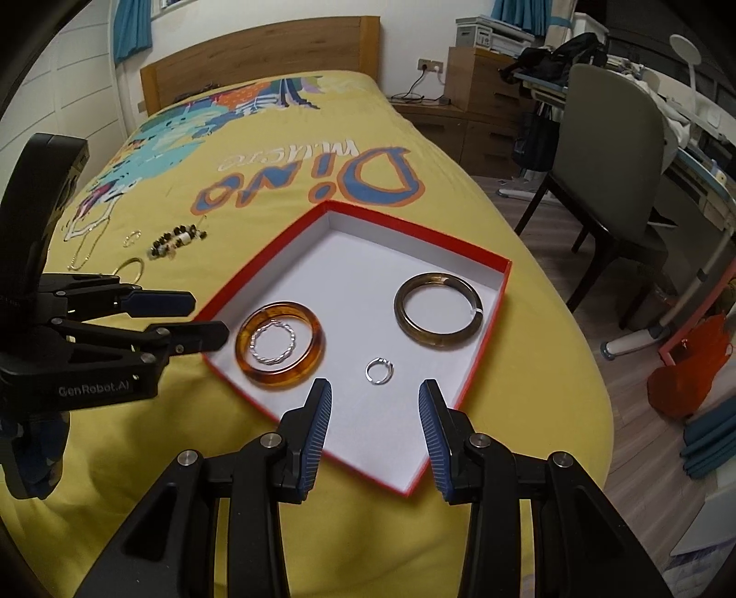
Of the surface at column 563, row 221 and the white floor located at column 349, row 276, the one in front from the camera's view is the white floor located at column 349, row 276.
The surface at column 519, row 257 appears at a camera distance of 314mm.
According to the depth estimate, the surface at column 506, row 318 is 242mm from the camera.
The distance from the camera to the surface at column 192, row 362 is 206mm.
